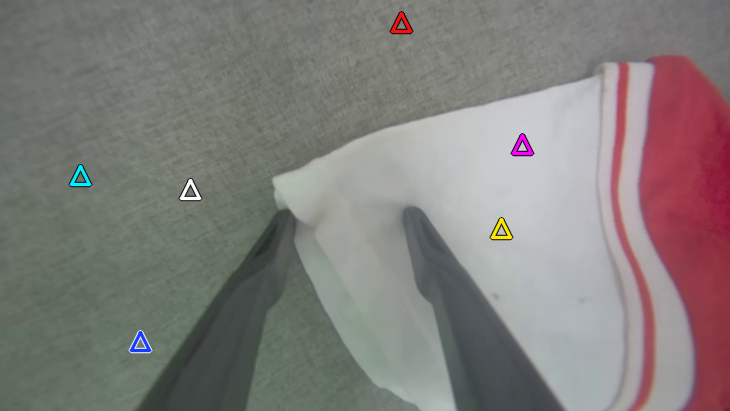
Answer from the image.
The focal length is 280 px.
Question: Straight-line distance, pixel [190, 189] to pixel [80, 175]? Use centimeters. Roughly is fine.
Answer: 3 centimeters

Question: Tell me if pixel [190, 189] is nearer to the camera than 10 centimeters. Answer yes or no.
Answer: yes

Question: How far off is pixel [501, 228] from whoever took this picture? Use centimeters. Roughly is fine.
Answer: 10 centimeters

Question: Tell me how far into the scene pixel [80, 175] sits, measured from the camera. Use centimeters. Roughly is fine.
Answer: 7 centimeters

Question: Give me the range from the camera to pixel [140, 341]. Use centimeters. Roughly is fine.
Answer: 8 centimeters

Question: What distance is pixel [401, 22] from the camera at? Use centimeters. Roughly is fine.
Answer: 8 centimeters

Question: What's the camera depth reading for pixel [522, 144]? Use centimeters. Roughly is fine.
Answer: 10 centimeters

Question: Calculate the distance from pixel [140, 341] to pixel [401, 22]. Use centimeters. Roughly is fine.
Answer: 13 centimeters

